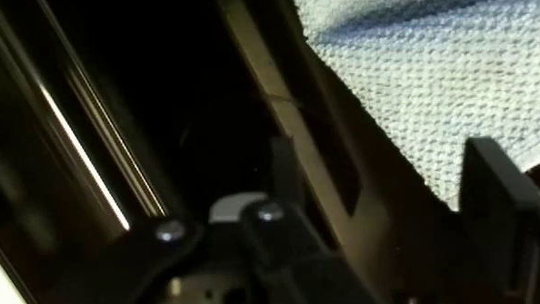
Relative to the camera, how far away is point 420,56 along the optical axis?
0.272 m

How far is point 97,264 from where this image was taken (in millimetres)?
112

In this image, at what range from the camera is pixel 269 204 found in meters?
0.131

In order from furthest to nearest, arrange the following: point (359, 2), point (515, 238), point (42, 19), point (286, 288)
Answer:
1. point (42, 19)
2. point (359, 2)
3. point (515, 238)
4. point (286, 288)

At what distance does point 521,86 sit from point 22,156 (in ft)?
0.964

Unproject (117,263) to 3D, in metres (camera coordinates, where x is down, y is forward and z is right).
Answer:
(0.018, 0.112, -0.025)

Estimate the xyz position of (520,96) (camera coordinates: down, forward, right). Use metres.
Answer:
(-0.022, 0.261, 0.098)

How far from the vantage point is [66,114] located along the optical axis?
1.423 ft

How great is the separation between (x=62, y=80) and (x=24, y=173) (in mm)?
65

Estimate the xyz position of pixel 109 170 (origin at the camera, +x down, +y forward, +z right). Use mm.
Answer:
(13, 456, -110)

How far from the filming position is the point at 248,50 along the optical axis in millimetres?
532

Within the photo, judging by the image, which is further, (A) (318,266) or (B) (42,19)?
(B) (42,19)

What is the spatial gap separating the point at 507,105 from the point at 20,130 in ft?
0.948

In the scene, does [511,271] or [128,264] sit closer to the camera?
[128,264]

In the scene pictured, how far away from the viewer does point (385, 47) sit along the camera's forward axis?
27.9 centimetres

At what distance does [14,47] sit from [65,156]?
7.7cm

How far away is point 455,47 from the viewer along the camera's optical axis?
261 mm

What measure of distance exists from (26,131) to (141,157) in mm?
85

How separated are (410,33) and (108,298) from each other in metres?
0.200

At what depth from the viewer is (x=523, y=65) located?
0.253m

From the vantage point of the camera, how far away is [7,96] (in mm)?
406

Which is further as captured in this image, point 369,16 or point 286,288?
point 369,16

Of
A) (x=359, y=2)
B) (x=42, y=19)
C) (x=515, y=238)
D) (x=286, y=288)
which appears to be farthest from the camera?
(x=42, y=19)
